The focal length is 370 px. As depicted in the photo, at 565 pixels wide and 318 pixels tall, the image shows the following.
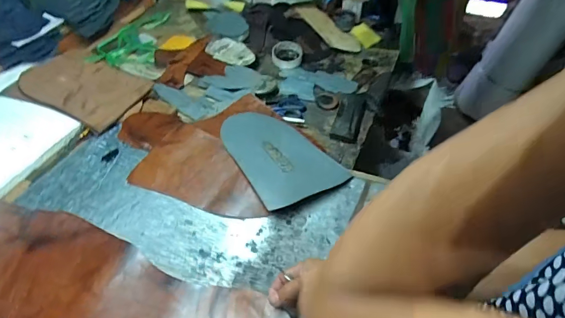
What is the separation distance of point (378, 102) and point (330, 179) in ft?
1.052

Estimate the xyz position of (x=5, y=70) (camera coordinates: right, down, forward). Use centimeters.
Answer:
(-68.1, -21.7, 91.9)

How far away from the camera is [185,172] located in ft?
2.309

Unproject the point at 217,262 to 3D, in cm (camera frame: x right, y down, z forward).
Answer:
(-10.1, 16.1, 58.0)

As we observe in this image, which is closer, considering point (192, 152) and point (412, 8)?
point (192, 152)

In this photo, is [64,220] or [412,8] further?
[412,8]

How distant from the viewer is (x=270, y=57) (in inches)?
40.78

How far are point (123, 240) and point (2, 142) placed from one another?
39.0 cm

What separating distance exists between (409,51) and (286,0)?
0.395 meters

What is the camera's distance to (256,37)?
1.113m

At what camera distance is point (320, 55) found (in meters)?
1.089

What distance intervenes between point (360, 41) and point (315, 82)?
0.244m

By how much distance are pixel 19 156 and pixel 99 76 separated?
23.4 centimetres

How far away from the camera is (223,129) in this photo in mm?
783

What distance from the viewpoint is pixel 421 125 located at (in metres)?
1.108

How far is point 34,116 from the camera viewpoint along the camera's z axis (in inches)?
31.93

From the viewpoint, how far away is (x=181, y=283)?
556 millimetres

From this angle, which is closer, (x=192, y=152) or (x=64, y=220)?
(x=64, y=220)

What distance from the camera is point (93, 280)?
56.2 cm

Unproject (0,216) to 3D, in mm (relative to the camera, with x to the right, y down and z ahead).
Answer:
(-469, 96, 621)

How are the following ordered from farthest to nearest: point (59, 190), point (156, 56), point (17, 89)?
point (156, 56), point (17, 89), point (59, 190)

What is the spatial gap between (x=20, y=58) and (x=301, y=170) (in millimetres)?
786

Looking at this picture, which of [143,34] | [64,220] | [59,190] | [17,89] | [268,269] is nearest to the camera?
[268,269]
